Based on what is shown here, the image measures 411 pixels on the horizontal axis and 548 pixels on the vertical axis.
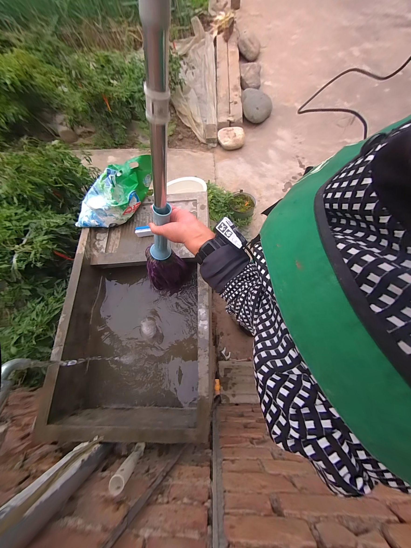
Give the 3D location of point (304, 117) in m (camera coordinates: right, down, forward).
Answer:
(1.125, -1.784, 2.019)

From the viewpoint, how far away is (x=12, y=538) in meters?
0.276

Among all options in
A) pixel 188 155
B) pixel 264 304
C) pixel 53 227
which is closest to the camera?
pixel 264 304

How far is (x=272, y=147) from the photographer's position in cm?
189.3

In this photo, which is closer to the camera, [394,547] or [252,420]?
[394,547]

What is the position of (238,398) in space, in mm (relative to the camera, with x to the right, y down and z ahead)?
(189, 706, 1001)

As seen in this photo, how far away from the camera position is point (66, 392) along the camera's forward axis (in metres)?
0.621

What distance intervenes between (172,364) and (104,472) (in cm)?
31.3

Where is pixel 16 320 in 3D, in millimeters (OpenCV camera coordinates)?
(-1102, 272, 1030)

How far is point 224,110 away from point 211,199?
1276 mm

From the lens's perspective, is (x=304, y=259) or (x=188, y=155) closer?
(x=304, y=259)

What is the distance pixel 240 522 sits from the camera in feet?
1.195

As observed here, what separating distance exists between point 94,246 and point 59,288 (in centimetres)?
66.5

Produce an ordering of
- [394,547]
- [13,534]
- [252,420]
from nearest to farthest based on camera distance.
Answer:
1. [13,534]
2. [394,547]
3. [252,420]

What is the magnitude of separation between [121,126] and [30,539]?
256.9cm

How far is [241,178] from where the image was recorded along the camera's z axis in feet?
5.639

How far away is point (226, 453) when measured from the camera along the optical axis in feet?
1.888

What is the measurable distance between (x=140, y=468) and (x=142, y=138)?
102.65 inches

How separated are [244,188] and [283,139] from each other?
84.6cm

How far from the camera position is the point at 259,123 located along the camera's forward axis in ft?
6.395

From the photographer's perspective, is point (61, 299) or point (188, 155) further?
point (188, 155)

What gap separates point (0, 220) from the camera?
1080mm

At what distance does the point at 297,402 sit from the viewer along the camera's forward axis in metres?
0.114
